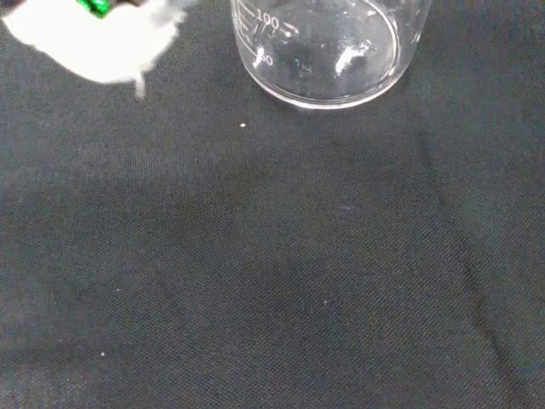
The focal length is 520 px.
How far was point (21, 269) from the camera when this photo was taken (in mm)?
154

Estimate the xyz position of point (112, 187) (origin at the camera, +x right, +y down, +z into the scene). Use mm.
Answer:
(-51, -6, 166)

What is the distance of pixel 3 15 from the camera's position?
0.20 metres

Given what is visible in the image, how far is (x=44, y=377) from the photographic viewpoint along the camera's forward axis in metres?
0.14

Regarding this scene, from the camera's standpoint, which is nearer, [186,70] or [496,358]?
[496,358]

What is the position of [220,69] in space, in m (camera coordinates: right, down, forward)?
(-0.019, -0.048, 0.186)

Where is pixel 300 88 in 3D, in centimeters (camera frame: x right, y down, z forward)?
(0.8, -3.9, 17.2)

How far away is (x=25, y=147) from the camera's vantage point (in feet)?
0.57

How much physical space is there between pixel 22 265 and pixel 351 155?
0.11 meters

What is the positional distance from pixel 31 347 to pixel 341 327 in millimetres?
86

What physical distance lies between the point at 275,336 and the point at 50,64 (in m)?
0.13

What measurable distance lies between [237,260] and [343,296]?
0.03m

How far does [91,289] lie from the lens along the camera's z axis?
5.96 inches

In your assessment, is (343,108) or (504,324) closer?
(504,324)

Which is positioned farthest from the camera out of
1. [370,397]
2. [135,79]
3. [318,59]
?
[135,79]

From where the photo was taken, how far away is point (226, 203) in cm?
16.3

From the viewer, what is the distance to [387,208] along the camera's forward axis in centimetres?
16.1

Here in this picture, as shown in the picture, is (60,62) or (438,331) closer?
(438,331)

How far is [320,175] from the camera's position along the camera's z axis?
0.17 meters

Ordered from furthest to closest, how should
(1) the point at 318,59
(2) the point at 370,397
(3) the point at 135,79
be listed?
1. (3) the point at 135,79
2. (1) the point at 318,59
3. (2) the point at 370,397

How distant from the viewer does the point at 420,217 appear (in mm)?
160

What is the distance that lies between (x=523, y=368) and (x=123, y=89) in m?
0.15

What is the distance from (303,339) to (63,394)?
65 millimetres
